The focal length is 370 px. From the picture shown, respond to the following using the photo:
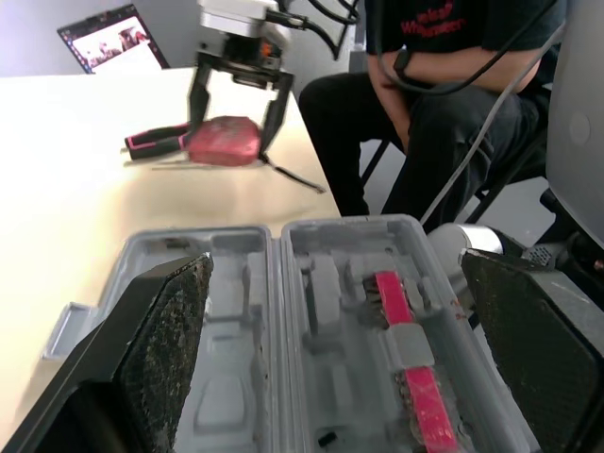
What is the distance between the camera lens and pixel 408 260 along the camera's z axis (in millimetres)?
280

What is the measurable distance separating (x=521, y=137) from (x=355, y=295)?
74.1 centimetres

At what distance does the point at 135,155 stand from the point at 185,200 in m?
0.111

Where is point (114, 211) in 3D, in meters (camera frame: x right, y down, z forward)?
(-0.181, -0.016, 0.343)

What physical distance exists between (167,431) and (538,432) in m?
0.071

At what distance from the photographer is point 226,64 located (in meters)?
0.305

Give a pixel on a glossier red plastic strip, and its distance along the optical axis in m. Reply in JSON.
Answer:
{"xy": [415, 392], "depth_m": 0.203}

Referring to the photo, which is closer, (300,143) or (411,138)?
(300,143)

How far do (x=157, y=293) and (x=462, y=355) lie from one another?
0.208m

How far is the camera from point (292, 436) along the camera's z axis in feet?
0.597

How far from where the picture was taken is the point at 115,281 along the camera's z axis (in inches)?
10.32

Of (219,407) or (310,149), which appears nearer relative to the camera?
(219,407)

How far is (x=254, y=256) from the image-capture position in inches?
11.05

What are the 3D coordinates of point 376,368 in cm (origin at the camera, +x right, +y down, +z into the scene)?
(4.1, 8.4, 22.1)

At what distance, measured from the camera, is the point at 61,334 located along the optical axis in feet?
0.745

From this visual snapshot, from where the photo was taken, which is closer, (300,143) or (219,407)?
(219,407)

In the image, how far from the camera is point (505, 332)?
0.269ft

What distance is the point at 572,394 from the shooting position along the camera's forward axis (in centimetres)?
6.2
